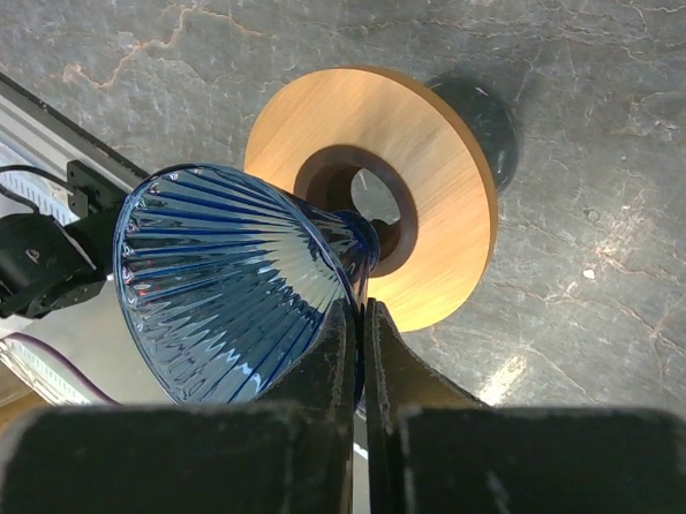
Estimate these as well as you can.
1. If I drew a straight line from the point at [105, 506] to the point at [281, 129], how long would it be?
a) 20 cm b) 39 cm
a) 20 cm
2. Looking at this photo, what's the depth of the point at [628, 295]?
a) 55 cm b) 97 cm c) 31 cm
c) 31 cm
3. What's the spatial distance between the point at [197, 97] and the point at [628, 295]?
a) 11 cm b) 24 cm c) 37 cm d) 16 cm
c) 37 cm
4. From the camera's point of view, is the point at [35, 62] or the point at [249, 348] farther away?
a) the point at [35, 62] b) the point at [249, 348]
a) the point at [35, 62]
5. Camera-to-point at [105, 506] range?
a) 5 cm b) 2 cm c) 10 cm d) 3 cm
d) 3 cm
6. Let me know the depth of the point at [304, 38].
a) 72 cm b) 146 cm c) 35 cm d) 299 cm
c) 35 cm
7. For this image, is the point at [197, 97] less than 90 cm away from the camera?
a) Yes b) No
a) Yes
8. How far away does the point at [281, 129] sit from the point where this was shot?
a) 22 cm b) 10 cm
a) 22 cm
